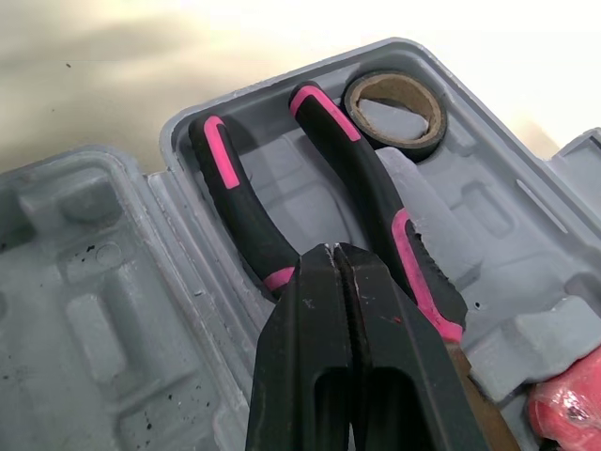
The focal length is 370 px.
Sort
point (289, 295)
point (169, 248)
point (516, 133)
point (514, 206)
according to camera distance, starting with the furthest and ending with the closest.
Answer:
1. point (516, 133)
2. point (514, 206)
3. point (169, 248)
4. point (289, 295)

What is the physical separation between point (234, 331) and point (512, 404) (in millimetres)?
84

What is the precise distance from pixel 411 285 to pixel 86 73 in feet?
0.502

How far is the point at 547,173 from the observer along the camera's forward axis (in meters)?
0.134

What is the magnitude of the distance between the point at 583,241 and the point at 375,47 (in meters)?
0.107

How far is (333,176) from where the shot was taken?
137mm

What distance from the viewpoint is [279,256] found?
107 millimetres

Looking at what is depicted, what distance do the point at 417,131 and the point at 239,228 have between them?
0.281ft

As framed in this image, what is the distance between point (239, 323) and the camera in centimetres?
10.3

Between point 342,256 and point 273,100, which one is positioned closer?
point 342,256

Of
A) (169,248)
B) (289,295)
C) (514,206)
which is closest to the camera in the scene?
(289,295)

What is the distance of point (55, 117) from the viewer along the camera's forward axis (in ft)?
0.464

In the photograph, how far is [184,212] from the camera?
116 millimetres

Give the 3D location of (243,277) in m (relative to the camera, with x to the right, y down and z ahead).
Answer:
(-0.017, 0.015, 0.109)

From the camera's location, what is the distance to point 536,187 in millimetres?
136

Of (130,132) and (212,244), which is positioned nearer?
(212,244)

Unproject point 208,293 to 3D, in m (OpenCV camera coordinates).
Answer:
(-0.027, 0.019, 0.105)

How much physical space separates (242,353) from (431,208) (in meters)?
0.078

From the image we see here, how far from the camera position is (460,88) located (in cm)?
15.2

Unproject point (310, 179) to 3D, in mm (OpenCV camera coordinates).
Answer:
(3, -17, 136)

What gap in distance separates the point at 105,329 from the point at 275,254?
5.3 centimetres

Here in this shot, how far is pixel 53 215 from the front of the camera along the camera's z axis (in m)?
0.116

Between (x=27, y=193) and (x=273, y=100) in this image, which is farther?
(x=273, y=100)
